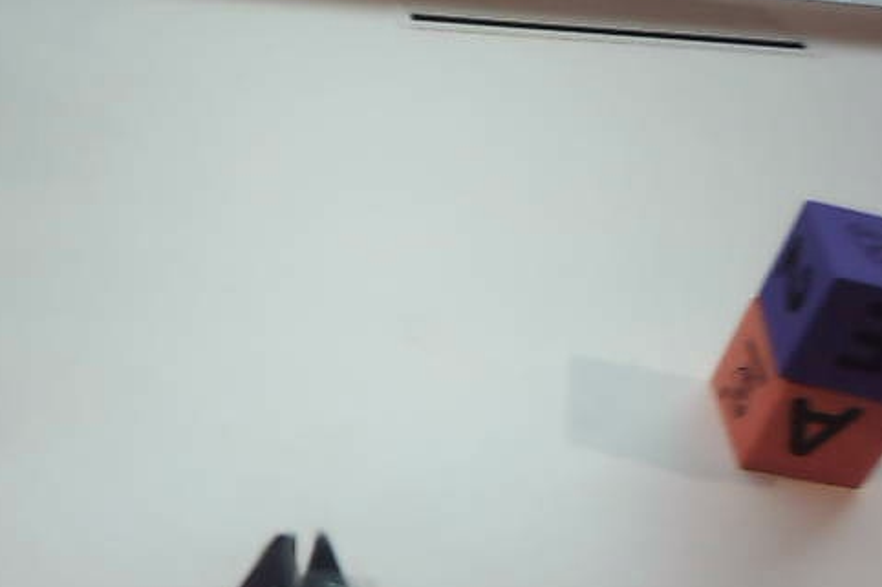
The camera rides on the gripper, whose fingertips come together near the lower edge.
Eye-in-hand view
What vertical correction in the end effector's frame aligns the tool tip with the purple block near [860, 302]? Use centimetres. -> Down 8.1 cm
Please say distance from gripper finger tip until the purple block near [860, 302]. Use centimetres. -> 26.1 cm
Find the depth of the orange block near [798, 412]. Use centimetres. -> 32.1 cm
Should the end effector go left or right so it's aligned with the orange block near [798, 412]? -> Right
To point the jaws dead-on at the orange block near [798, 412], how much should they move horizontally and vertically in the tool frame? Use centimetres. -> Right 16.7 cm and down 13.5 cm
